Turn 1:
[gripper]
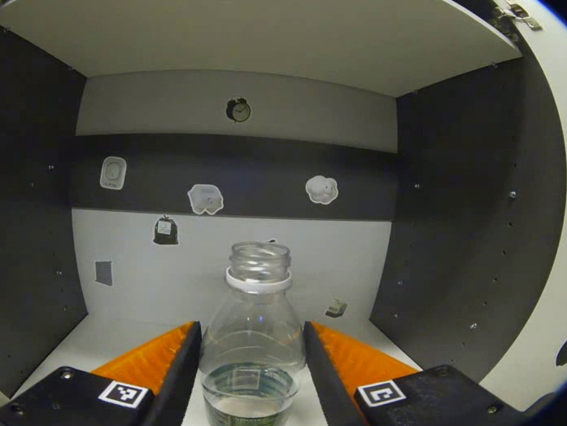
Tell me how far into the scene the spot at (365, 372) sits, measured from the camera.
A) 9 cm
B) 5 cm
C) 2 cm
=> A
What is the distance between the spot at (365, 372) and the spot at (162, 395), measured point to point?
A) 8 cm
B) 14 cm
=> A
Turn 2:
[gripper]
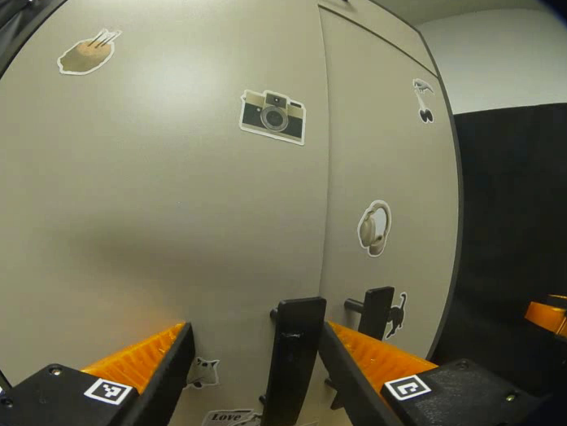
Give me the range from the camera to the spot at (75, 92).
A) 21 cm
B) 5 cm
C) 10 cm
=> C
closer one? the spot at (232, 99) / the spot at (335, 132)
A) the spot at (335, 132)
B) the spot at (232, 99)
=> B
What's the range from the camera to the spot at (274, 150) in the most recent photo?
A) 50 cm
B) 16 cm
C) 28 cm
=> B
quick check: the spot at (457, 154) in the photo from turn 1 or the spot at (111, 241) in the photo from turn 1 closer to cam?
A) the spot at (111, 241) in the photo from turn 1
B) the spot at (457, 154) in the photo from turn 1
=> B
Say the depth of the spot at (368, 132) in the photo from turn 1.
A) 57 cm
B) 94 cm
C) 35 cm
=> C
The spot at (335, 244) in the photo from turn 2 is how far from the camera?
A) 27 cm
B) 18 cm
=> B
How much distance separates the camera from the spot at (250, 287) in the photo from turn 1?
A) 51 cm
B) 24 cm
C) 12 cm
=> C
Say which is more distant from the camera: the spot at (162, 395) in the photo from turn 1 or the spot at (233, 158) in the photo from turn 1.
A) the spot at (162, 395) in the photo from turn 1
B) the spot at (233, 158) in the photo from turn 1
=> B
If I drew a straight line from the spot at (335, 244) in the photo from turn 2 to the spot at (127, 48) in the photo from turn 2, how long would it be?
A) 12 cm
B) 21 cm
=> B
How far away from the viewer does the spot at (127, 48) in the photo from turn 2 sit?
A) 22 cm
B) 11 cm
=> B
